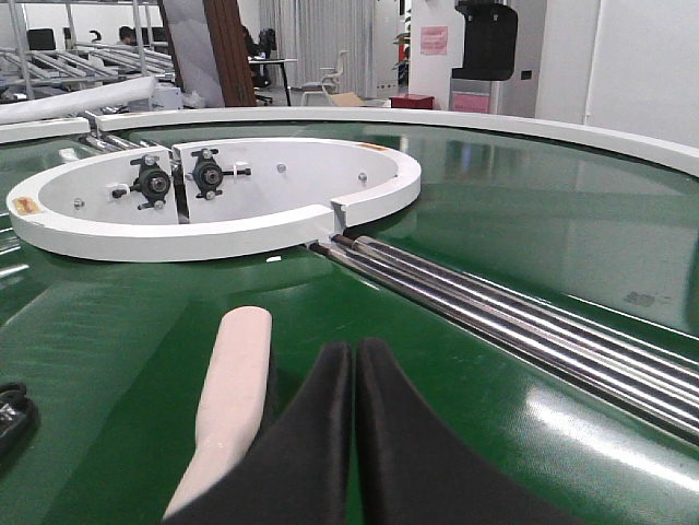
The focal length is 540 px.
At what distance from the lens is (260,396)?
310 mm

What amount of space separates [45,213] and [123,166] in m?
0.34

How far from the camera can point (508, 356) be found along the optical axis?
444 mm

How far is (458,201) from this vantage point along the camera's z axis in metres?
0.86

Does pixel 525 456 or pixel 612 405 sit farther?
pixel 612 405

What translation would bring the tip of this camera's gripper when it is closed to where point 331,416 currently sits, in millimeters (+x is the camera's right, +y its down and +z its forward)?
(-3, -2, -34)

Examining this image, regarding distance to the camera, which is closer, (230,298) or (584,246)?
(230,298)

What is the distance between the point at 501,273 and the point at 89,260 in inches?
18.69

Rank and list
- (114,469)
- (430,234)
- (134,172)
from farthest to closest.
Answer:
(134,172)
(430,234)
(114,469)

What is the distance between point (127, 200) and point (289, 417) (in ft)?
3.34

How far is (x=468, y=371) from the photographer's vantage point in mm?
424

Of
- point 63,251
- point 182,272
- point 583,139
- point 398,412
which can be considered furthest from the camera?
point 583,139

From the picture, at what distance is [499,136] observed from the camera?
137.2 centimetres

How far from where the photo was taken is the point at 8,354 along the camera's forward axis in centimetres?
45.8

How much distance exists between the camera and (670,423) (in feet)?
1.19

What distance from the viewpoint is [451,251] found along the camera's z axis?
2.192ft

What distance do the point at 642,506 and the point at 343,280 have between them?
34.6cm

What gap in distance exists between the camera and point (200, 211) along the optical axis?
1140 mm

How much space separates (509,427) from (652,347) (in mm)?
174

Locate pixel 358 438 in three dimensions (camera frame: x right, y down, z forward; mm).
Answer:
(2, 39, 109)

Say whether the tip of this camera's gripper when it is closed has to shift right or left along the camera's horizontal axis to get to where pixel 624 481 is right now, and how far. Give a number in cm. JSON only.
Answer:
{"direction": "right", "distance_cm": 15.9}

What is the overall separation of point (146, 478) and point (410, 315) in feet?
0.87

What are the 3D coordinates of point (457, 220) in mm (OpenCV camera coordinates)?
(152, -32, 775)

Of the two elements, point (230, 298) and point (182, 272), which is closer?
point (230, 298)

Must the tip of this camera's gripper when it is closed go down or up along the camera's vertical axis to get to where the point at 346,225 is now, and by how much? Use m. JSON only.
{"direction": "up", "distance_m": 0.053}

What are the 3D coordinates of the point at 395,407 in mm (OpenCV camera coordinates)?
(7, 27, 88)

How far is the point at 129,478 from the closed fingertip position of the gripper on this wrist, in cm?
27.1
